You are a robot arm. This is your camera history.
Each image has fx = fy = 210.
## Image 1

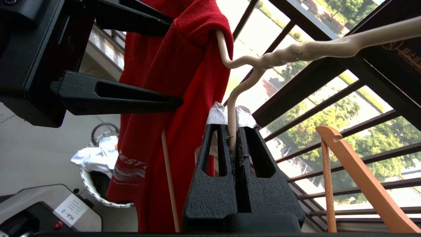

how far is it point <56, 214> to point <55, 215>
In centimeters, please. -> Straight line: 0.8 centimeters.
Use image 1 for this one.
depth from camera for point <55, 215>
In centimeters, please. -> Roughly 93.7 centimeters.
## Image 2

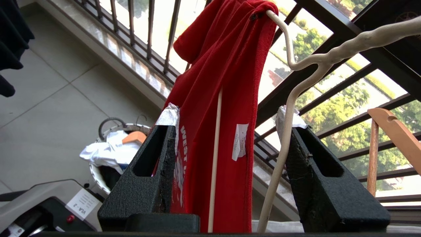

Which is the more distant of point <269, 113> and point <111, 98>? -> Point <111, 98> sits farther back.
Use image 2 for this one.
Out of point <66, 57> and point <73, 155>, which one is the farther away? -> The farther one is point <66, 57>.
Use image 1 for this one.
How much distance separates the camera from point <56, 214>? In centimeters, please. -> Looks like 93.9 centimeters.
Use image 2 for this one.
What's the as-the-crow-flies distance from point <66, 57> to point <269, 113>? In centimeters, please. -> roughly 150.8 centimeters
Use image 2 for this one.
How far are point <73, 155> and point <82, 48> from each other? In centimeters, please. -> ~82.0 centimeters
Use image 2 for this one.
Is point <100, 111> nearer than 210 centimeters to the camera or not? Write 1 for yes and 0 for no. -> 1
